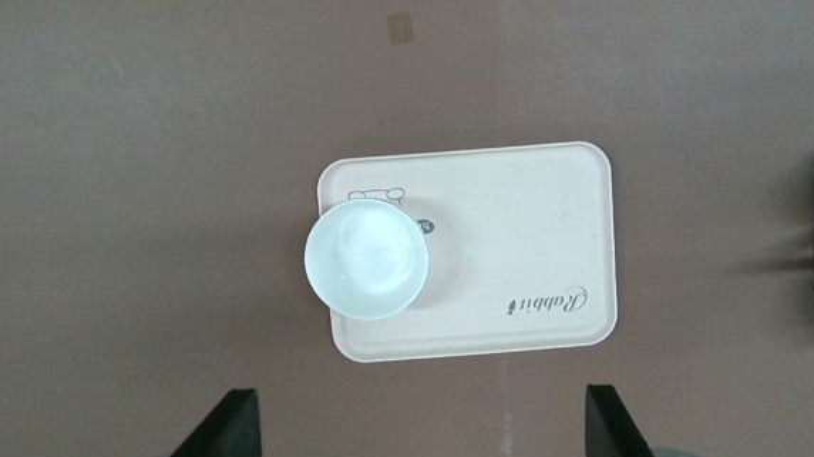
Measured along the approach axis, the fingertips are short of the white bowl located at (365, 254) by 16.0 inches.
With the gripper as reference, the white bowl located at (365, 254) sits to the left.
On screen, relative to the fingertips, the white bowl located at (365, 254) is higher.
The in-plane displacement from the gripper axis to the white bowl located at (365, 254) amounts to 3.5 inches left and 1.6 inches down.
